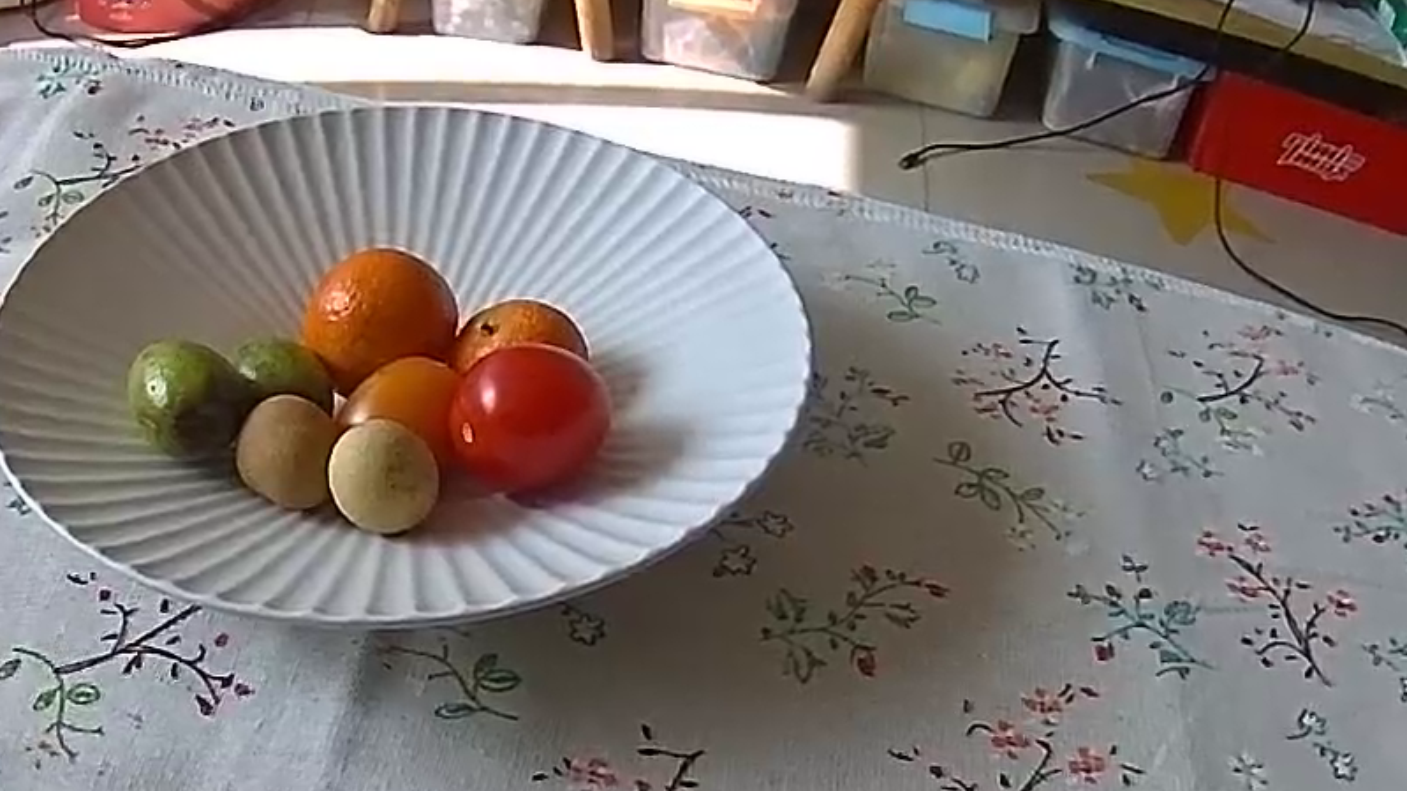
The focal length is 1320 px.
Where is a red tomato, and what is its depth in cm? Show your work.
Location: (530, 418)
Edge pixels: (449, 418), (610, 418)
Size in the image = 610 - 449 = 161 px
Actual size ≈ 3.7 cm
Depth = focal length × actual size / size in the image = 1320 × 3.7 / 161 = 30.3 cm
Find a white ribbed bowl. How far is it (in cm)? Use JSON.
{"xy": [661, 251], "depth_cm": 36.9}
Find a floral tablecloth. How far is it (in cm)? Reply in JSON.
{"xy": [1013, 603], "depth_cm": 33.5}
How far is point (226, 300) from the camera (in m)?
0.354
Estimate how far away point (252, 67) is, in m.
1.186
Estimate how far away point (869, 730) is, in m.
0.299
